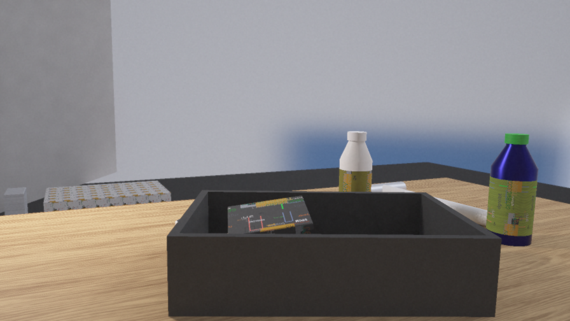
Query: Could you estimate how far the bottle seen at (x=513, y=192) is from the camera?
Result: 0.607 metres
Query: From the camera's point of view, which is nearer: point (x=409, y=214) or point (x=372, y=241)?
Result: Point (x=372, y=241)
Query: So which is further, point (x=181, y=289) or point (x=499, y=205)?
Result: Point (x=499, y=205)
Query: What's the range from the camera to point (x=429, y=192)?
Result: 0.974 metres
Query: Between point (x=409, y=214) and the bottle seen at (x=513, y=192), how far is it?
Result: 0.148 metres
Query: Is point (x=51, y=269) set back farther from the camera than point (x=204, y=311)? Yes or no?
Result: Yes
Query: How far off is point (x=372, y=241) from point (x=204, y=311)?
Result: 0.164 metres
